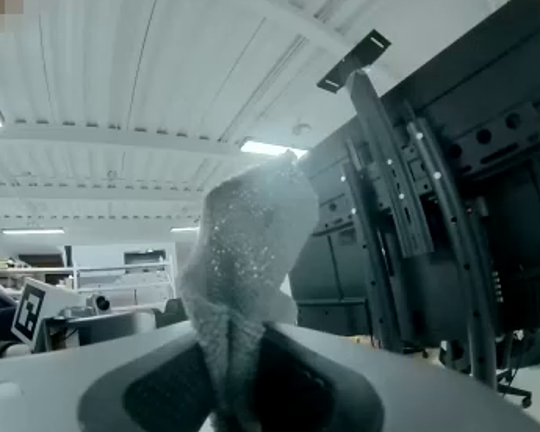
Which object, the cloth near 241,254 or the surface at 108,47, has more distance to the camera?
the surface at 108,47
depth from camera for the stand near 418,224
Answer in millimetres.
499 mm
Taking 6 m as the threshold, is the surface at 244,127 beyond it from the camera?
no
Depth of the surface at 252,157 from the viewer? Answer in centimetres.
307 cm
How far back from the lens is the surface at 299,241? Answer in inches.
4 in
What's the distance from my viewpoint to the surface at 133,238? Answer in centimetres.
461 cm
